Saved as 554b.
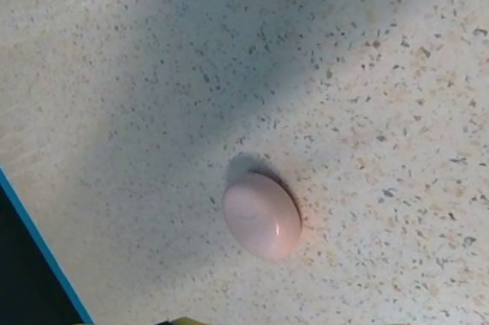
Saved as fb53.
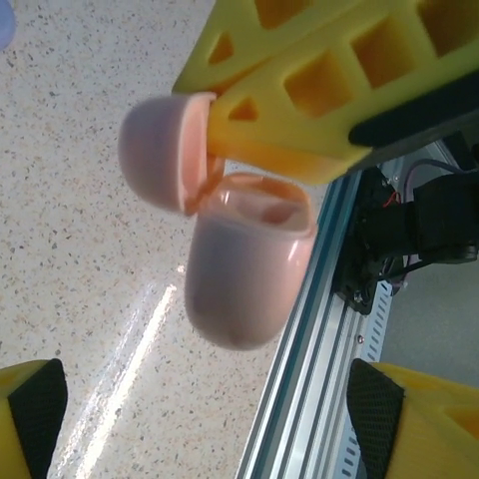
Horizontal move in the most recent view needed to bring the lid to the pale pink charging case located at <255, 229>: right.
